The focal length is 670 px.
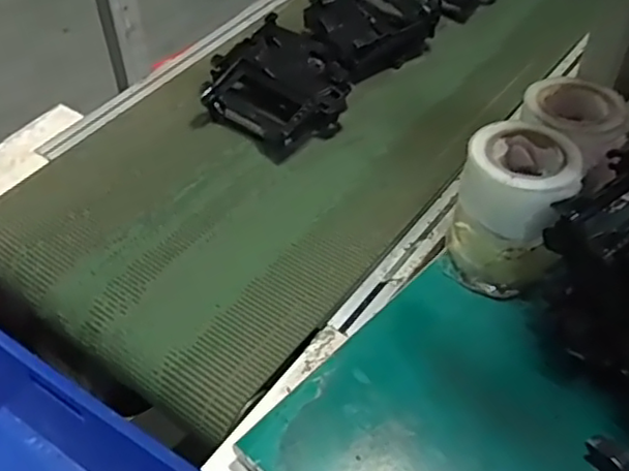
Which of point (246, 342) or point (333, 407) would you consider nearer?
point (333, 407)

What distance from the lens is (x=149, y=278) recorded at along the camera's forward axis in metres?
0.82

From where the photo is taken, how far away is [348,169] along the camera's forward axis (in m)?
0.95

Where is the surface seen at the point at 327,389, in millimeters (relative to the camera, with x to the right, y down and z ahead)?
(13, 159, 686)

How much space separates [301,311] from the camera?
787 mm

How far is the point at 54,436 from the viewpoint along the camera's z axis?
1167 millimetres

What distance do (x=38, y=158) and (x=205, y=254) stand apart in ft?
1.07

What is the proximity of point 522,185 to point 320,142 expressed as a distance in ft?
1.26

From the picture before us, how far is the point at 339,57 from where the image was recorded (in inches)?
40.51

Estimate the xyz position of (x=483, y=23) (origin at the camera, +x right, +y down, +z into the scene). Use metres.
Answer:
(0.294, -0.370, 1.163)

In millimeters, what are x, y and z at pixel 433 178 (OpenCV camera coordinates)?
(165, -79, 925)

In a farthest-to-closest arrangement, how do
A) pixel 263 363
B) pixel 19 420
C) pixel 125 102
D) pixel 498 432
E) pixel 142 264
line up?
pixel 19 420
pixel 125 102
pixel 142 264
pixel 263 363
pixel 498 432

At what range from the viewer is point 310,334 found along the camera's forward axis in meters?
0.77

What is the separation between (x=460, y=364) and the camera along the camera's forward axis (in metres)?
0.71

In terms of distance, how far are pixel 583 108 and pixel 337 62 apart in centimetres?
39.1

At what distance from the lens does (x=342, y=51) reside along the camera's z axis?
102.6cm

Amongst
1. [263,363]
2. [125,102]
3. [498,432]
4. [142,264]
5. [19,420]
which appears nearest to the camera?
[498,432]

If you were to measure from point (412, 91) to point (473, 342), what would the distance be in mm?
591

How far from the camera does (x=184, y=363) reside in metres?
0.74

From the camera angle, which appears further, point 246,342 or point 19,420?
point 19,420

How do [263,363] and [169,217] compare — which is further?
[169,217]

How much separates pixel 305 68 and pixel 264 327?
1.358ft

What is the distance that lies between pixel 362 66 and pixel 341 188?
222 millimetres
